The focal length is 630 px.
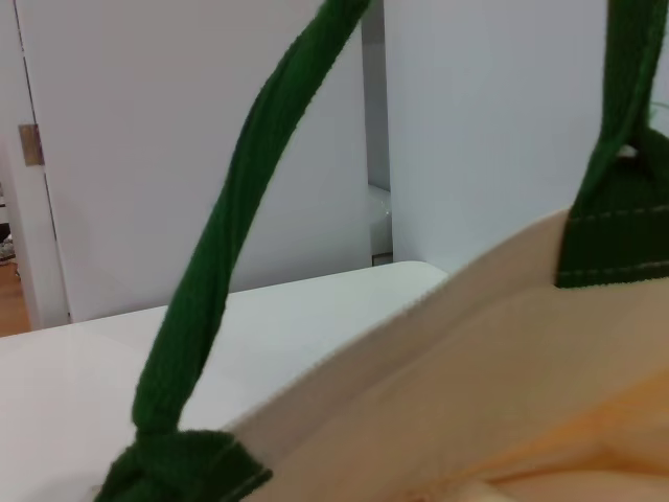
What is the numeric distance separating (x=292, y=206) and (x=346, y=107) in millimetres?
149

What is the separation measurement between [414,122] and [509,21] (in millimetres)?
217

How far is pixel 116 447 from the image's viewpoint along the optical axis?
0.484 m

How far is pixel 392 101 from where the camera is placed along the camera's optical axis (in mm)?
839

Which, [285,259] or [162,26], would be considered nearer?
[162,26]

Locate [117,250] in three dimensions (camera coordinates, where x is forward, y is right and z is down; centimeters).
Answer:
(74.8, -26.3, -0.2)

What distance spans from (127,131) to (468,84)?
38.2cm

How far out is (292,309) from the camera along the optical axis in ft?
2.379

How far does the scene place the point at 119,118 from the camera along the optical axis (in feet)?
2.333

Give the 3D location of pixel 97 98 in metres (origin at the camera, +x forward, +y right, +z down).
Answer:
(0.696, -0.266, -0.168)

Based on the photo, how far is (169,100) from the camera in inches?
28.70

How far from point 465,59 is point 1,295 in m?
1.990

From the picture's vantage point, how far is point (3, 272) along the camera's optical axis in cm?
237.9

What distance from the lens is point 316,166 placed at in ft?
2.748

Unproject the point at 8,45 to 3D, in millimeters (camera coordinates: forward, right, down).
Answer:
(649, -338, -211)

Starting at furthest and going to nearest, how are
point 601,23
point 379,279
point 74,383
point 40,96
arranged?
point 379,279
point 40,96
point 74,383
point 601,23

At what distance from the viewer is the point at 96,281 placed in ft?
2.449

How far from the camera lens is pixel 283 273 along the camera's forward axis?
86.0 centimetres

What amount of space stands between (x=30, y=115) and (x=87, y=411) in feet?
1.087

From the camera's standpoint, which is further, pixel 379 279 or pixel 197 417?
pixel 379 279

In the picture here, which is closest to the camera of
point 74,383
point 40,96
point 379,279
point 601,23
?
point 601,23

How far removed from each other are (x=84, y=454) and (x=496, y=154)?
1.528ft

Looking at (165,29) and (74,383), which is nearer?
(74,383)
